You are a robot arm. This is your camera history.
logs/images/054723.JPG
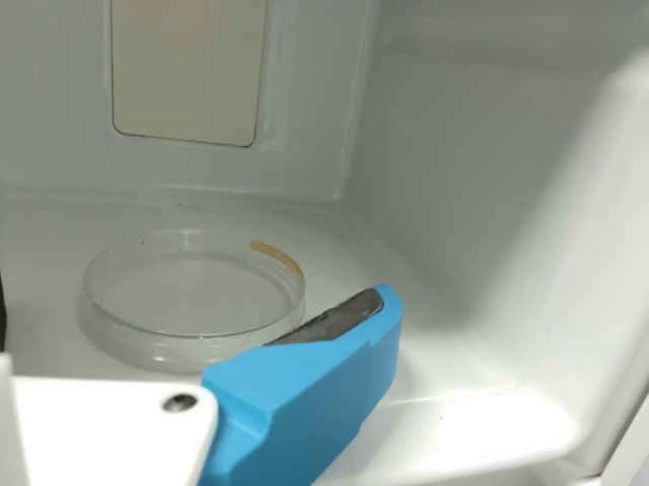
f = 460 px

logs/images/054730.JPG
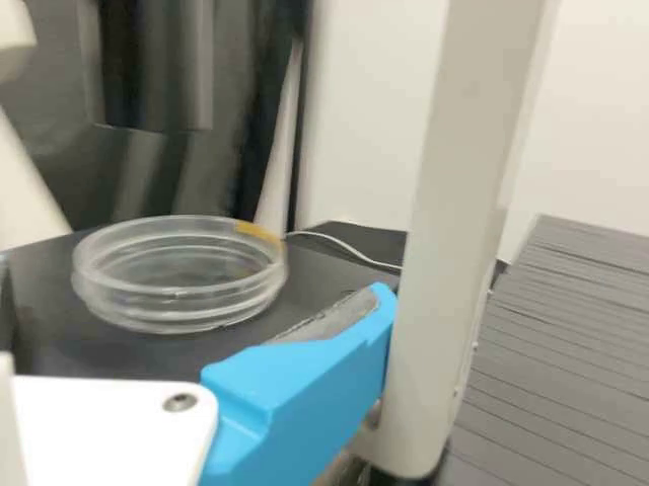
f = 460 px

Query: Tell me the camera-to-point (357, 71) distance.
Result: 85 cm
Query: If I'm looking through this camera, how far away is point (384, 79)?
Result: 83 cm
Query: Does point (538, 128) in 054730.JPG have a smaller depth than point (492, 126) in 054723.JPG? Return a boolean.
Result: false
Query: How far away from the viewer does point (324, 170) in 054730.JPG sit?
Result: 93 cm
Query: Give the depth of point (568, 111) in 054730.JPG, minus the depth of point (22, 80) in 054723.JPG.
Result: 42 cm
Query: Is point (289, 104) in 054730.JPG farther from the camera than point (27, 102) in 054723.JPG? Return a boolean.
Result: true
